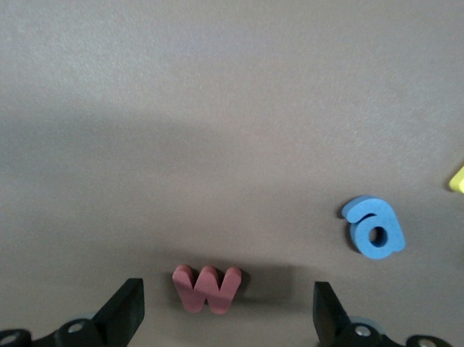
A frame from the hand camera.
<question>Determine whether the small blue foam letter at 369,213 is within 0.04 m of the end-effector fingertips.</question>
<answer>No.</answer>
